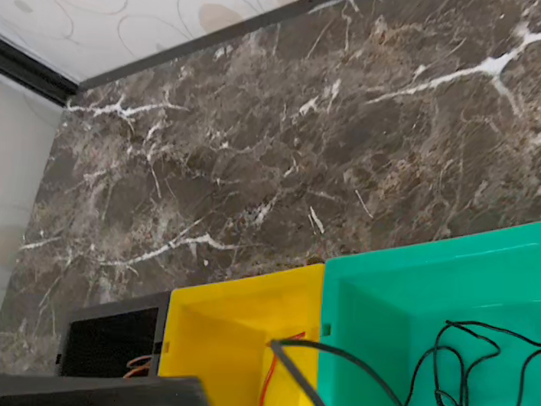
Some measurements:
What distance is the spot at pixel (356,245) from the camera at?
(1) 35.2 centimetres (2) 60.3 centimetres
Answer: (1)
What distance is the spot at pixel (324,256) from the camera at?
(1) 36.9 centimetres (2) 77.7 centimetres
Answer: (1)
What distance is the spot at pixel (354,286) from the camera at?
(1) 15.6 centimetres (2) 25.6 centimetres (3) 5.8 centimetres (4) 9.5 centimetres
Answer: (2)
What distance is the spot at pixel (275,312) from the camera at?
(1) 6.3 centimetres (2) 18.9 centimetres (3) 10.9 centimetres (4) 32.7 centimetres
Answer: (4)
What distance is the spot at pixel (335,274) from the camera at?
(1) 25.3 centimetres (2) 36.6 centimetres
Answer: (1)
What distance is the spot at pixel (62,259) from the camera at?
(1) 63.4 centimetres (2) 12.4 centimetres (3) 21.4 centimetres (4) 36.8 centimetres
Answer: (1)
